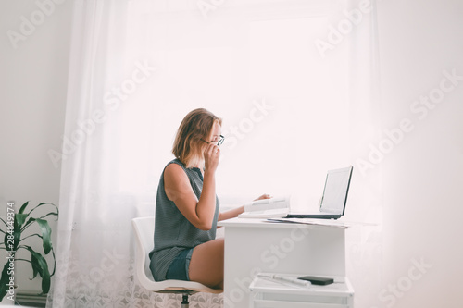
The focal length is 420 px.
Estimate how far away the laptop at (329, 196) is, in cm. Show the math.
Opposite edges: (351, 166), (302, 218)
Actual size across the view ≈ 31.6 cm
Apparent size = √((351 - 302)² + (218 - 166)²) = 71 px
Distance from the camera = focal length · actual size / apparent size = 420 · 31.6 / 71 = 186.9 cm
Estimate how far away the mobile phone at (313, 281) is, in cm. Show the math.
Opposite edges: (297, 278), (334, 282)
Actual size across the view ≈ 12.5 cm
Apparent size = √((334 - 297)² + (282 - 278)²) = 37 px
Distance from the camera = focal length · actual size / apparent size = 420 · 12.5 / 37 = 141.9 cm
